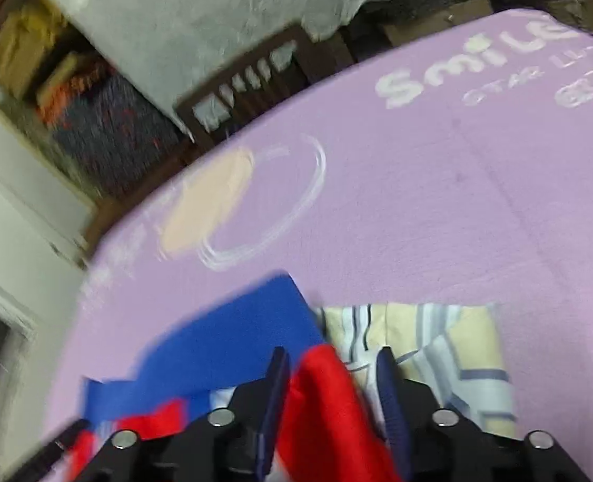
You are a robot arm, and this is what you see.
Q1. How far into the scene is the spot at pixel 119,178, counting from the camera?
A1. 124.6 cm

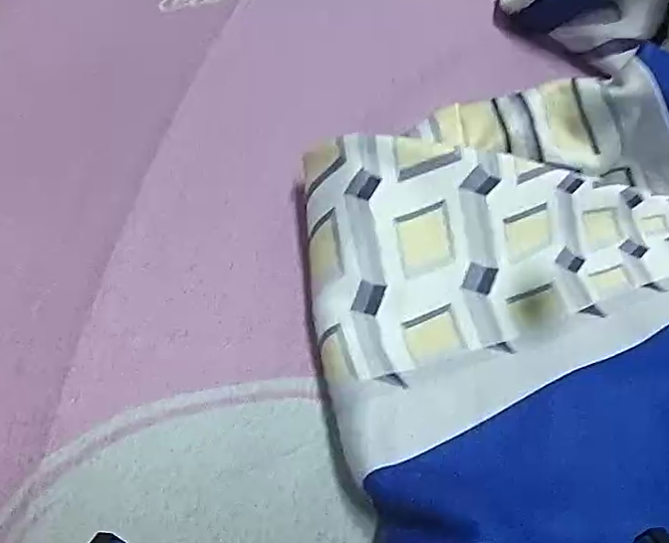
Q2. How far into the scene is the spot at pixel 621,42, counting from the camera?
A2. 24.2 cm

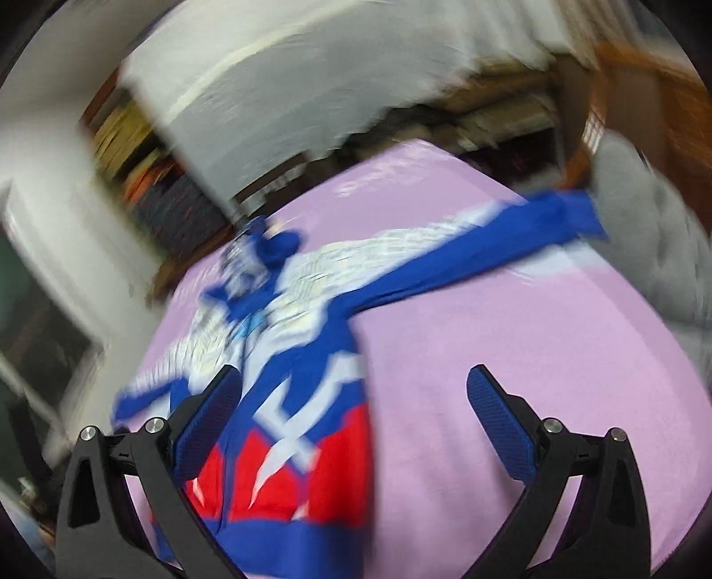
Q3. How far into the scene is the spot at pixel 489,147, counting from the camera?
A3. 106.5 cm

